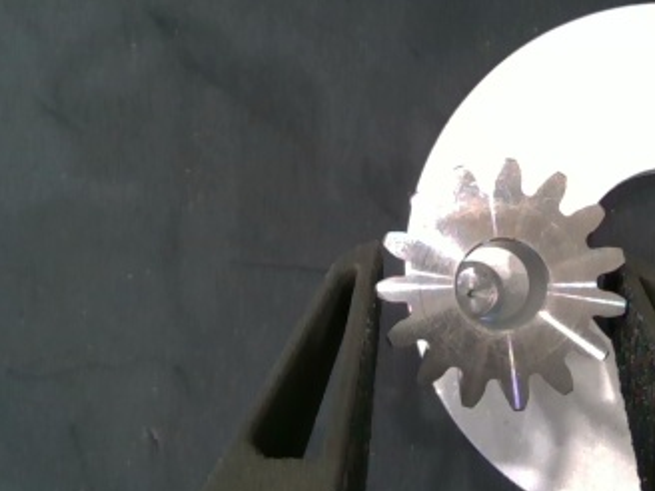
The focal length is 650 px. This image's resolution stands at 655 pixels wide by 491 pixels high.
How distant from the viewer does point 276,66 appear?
188 mm

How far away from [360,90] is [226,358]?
82 mm

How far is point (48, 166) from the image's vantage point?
0.195 m

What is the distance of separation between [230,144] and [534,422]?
111 mm

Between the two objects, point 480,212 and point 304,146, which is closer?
point 480,212

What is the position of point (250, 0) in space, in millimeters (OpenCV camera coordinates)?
(-20, -68, 191)

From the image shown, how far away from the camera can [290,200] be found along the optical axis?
0.183 m

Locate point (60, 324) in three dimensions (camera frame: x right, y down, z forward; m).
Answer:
(-0.071, 0.022, 0.190)

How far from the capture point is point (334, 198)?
7.12 inches

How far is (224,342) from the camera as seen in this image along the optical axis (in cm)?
18.2

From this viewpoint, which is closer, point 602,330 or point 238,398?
point 602,330

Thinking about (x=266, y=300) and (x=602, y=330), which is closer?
(x=602, y=330)

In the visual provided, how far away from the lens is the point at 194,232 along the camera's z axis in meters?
0.186

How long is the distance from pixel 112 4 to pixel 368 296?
0.136m

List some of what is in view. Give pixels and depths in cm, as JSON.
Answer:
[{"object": "gear", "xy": [498, 288], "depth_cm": 11.0}]

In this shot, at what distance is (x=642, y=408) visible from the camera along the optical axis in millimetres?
94

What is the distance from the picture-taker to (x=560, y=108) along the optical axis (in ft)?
0.548

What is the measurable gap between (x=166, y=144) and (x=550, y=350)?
0.127 m
